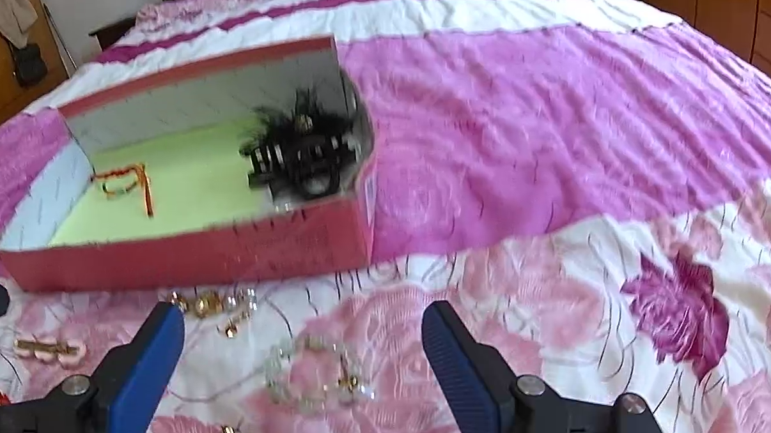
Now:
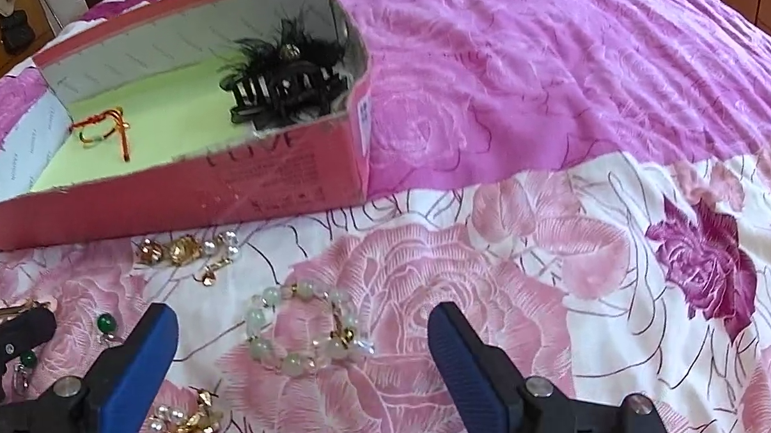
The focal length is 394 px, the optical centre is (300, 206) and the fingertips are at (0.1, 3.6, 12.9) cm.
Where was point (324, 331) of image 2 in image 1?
[333, 378]
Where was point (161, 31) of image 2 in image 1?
[183, 93]
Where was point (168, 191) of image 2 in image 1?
[195, 252]
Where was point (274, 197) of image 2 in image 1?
[290, 260]
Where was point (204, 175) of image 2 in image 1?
[229, 240]
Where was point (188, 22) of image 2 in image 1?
[209, 87]
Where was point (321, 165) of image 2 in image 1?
[332, 235]
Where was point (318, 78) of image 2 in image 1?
[328, 148]
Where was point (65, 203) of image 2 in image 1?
[97, 257]
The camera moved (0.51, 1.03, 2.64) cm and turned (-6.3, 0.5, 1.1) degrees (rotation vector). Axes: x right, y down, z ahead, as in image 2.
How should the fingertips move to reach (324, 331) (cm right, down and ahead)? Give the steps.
Match in image 1: (333, 378)
Lens distortion: small
Corrected for the turn = (333, 378) rotated by (6.3, -0.5, -1.1) degrees = (331, 328)
Shift in x = 331 - 324 = 7 px, too small to triangulate
Depth by eye ≈ 14.2 cm
Right of the camera ≈ 0.9 cm
Down from the camera ≈ 4.7 cm
Offset = (right, down, depth) - fingertips = (0.9, 4.7, 14.2) - (0.1, 3.6, 12.9) = (0.8, 1.1, 1.3) cm
Would closing now pinch that exact spot? maybe
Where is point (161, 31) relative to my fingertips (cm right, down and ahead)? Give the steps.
Match in image 1: (183, 93)
Lens distortion: too large to triangulate
Depth by eye ≈ 27.3 cm
Right of the camera ≈ -10.9 cm
Down from the camera ≈ -13.7 cm
Offset = (right, down, depth) - fingertips = (-10.9, -13.7, 27.3) - (0.1, 3.6, 12.9) = (-11.0, -17.3, 14.4) cm
Would closing now pinch that exact spot? no
